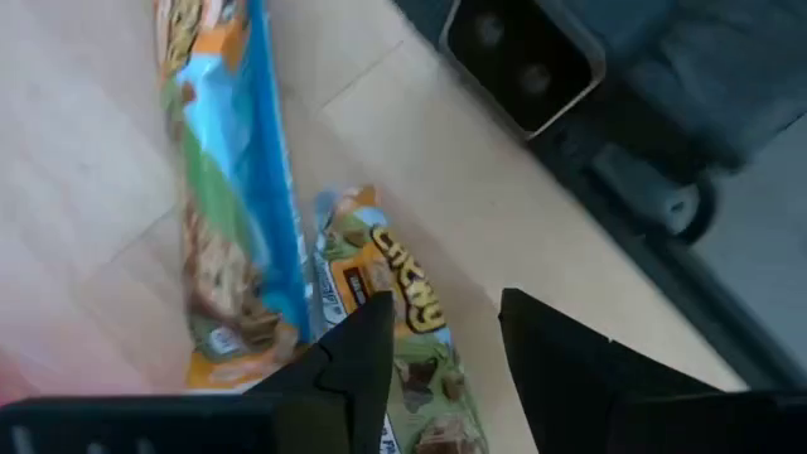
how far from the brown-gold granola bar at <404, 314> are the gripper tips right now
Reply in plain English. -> 1.3 cm, roughly.
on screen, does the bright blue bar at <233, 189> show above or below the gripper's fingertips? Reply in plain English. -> In the camera image, the bright blue bar at <233, 189> is above the gripper's fingertips.
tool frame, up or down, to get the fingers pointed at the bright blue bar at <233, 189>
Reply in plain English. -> You'd move up.
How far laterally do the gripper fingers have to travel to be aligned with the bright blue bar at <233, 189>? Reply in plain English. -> That's 5.5 cm to the left.
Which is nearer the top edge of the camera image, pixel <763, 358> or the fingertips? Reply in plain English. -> The fingertips are nearer the top of the camera image than pixel <763, 358>.
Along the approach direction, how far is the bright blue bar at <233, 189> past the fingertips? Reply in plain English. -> About 0.7 cm, forward only.
